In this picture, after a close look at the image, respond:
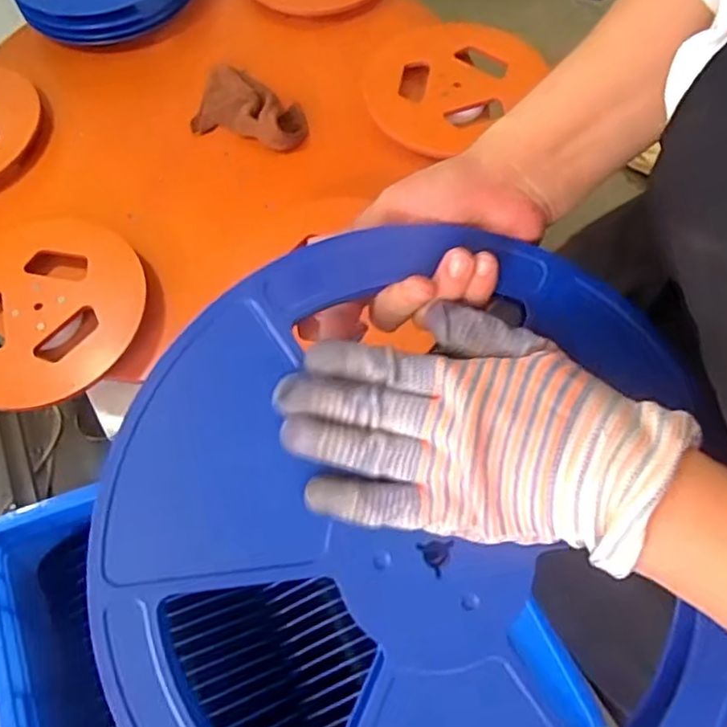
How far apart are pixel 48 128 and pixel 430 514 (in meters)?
1.00

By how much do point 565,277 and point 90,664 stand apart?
29.20 inches

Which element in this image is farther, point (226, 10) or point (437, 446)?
point (226, 10)

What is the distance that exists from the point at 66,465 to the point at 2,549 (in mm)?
551

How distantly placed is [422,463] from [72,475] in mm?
1153

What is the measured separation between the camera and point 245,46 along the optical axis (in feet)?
3.34

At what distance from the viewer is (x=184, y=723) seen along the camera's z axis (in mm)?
297

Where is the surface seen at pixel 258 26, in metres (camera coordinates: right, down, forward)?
(-0.176, -0.562, 1.030)

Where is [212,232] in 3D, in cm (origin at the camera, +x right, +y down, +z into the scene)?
(-21.1, -18.3, 86.9)

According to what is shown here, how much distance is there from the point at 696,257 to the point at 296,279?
179mm

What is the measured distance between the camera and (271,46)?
3.371ft

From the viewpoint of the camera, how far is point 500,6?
6.143ft

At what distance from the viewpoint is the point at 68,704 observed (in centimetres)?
74.0

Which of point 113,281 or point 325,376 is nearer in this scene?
point 325,376

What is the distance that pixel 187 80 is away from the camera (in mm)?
1005

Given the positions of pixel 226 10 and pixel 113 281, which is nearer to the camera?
pixel 113 281

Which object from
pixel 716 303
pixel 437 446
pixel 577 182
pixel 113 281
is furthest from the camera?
pixel 113 281

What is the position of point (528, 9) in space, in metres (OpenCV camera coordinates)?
(0.483, -1.042, 1.871)

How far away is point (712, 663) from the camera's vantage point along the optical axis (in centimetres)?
34.5

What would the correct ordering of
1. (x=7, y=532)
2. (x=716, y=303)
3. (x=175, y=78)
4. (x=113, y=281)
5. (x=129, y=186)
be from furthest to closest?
(x=175, y=78)
(x=129, y=186)
(x=113, y=281)
(x=7, y=532)
(x=716, y=303)

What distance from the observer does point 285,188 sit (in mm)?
903

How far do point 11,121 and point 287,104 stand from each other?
444 millimetres

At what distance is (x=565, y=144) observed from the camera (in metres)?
0.34
